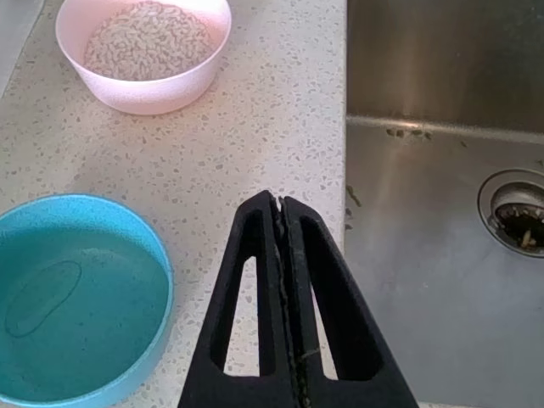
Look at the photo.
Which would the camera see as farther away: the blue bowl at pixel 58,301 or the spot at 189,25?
spot at 189,25
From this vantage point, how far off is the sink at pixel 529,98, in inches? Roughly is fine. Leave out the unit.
22
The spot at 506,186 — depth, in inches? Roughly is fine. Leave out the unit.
21
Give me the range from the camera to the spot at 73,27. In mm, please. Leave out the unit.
415
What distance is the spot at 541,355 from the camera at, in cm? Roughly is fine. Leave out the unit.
43
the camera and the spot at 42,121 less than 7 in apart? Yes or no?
no
